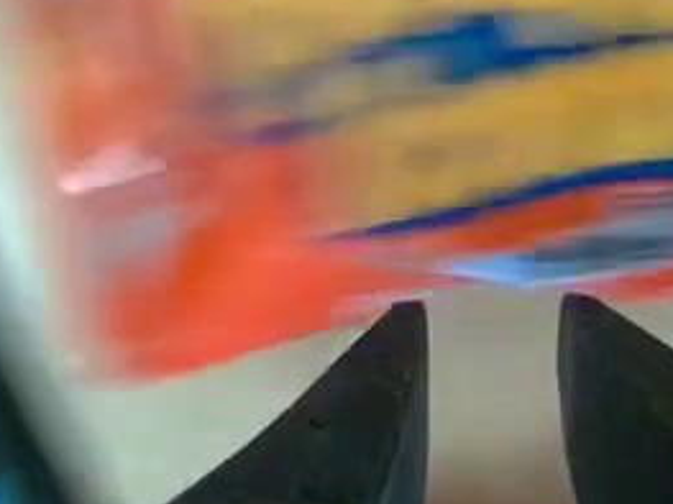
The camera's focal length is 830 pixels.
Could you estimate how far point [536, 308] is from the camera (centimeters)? 14.1 centimeters
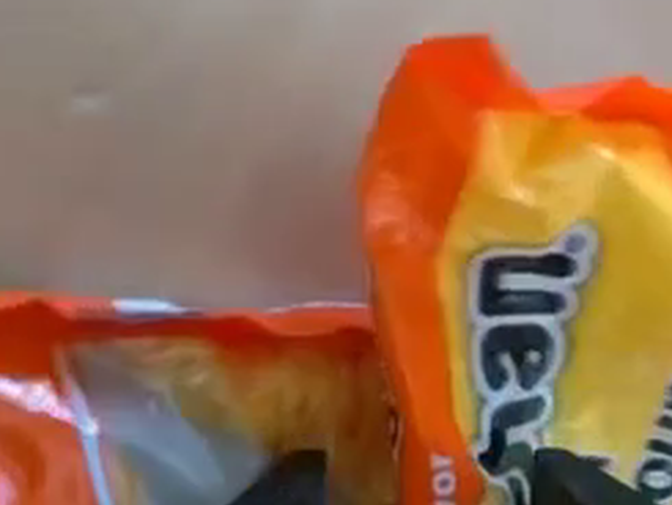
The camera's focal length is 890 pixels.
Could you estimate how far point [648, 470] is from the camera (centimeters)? 11.2 centimeters
